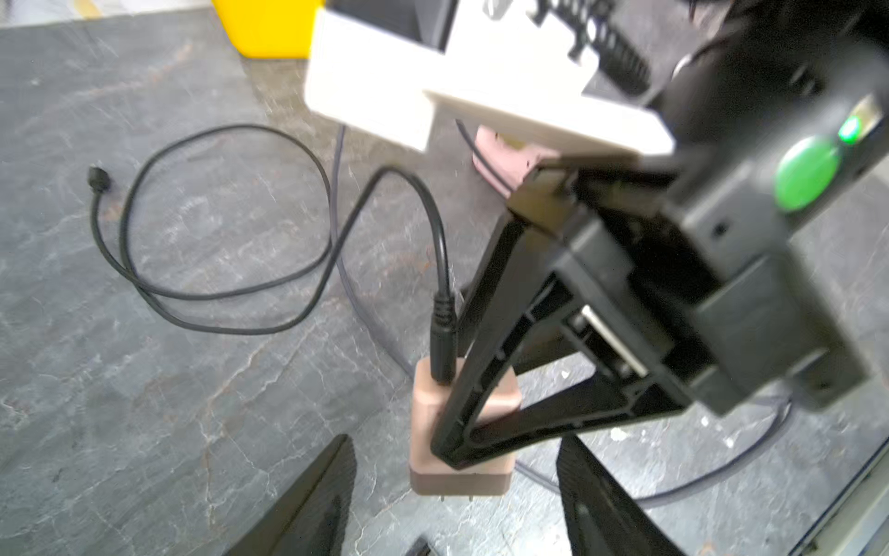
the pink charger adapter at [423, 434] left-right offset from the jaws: 1.1 cm to the left
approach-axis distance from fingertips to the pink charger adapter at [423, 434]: 1.5 cm
